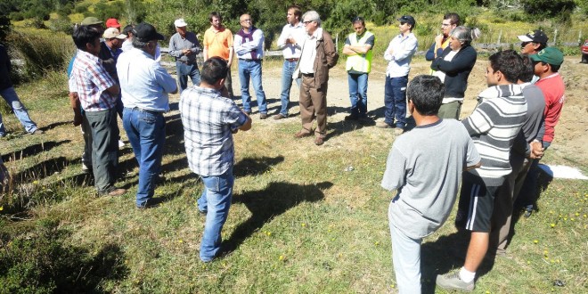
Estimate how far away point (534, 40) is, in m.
3.812
